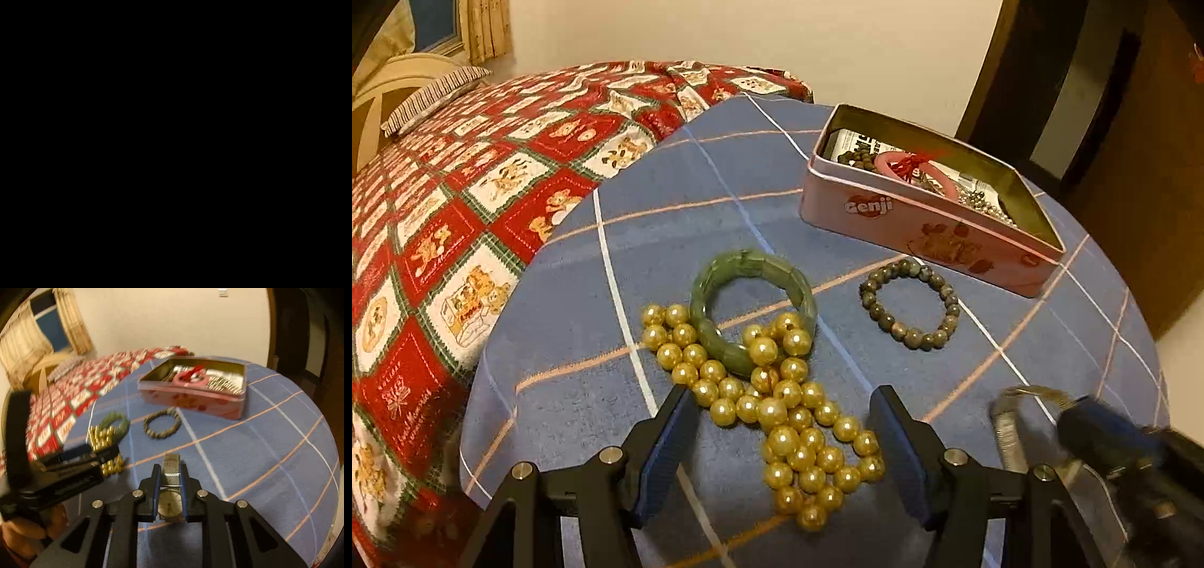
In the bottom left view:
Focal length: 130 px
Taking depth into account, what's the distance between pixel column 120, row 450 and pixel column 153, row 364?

31.4 cm

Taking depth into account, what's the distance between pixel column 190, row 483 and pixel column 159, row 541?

7.9 cm

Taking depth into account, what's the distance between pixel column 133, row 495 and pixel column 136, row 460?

10.8 cm

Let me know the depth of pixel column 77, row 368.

111.6 cm

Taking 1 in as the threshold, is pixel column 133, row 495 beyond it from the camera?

yes

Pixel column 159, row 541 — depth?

10.3 cm

